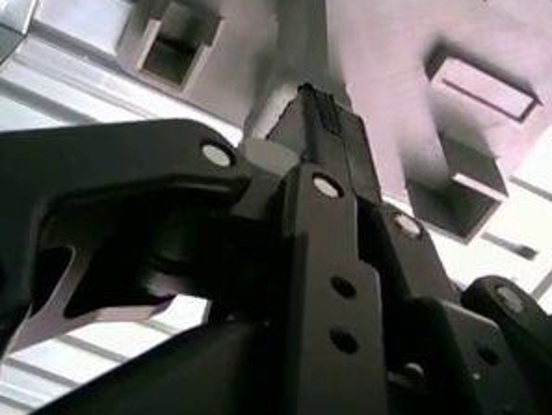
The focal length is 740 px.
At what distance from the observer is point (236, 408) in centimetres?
7.9

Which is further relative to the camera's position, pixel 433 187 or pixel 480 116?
pixel 433 187

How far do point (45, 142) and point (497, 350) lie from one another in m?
0.066

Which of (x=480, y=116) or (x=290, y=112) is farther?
(x=480, y=116)

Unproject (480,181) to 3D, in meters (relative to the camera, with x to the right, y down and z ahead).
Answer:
(0.101, -0.013, 0.363)

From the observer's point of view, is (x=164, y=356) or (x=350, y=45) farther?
(x=350, y=45)

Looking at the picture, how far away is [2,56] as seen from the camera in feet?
1.121

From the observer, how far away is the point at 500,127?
1.272 ft

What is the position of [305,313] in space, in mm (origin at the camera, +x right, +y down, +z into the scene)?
(3, 12, 86)

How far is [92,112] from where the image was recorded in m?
0.398

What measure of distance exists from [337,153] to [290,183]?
24 mm

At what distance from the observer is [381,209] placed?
128 millimetres

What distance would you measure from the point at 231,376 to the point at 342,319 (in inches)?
0.60

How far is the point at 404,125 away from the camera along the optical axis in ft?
1.276

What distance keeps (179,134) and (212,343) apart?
0.132 feet

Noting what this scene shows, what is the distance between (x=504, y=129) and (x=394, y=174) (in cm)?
6.2

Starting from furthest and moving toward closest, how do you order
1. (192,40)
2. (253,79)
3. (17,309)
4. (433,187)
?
(433,187) > (253,79) > (192,40) > (17,309)

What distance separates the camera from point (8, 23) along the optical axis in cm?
35.9

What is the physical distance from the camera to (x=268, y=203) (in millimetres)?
118

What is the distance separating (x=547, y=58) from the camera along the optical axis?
1.196 ft

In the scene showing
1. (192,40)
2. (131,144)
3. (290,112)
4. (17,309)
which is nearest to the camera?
(17,309)

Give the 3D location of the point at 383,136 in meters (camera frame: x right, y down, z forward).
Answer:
(0.057, -0.038, 0.393)

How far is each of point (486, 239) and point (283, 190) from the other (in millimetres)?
342
